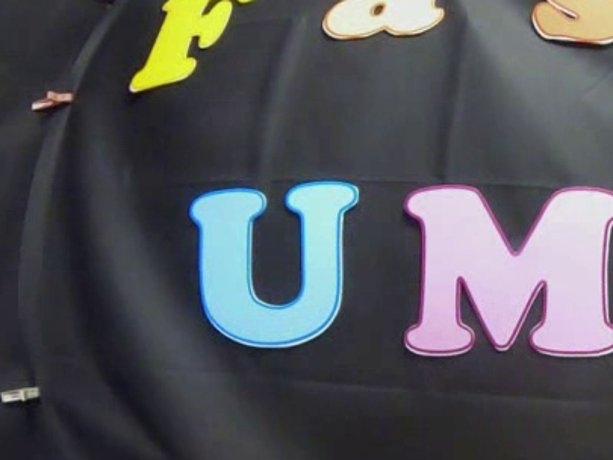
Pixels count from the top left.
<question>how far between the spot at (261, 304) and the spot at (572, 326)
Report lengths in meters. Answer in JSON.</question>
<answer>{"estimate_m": 0.53}</answer>
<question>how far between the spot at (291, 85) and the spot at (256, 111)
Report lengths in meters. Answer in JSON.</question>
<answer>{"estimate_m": 0.08}</answer>
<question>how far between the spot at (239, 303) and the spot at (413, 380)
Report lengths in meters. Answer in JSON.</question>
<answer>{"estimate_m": 0.35}</answer>
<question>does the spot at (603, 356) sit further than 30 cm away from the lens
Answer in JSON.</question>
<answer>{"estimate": true}</answer>
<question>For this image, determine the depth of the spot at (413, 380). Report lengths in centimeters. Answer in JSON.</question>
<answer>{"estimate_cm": 74}</answer>
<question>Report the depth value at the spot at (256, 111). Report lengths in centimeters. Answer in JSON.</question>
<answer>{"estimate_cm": 95}</answer>
